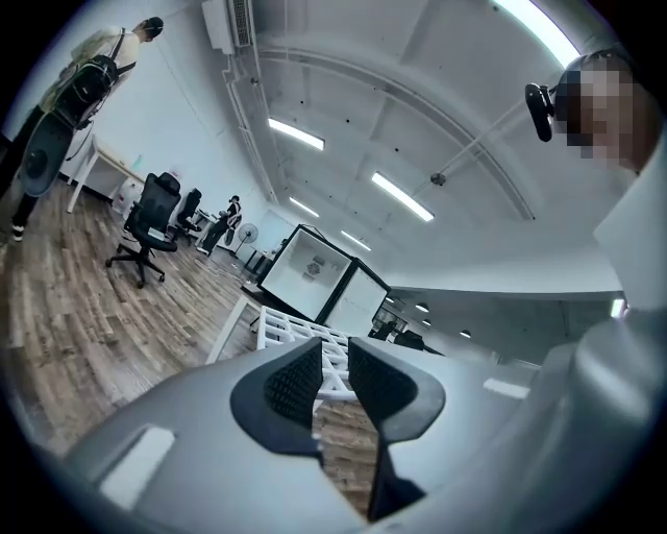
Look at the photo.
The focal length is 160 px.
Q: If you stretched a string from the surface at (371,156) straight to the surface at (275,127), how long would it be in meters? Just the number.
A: 1.9
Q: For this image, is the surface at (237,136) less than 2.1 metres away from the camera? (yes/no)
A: No.
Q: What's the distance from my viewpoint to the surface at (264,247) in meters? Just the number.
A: 5.1
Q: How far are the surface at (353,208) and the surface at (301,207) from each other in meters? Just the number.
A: 1.9
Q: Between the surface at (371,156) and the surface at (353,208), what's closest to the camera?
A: surface at (371,156)
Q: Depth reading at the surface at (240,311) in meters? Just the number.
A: 0.8
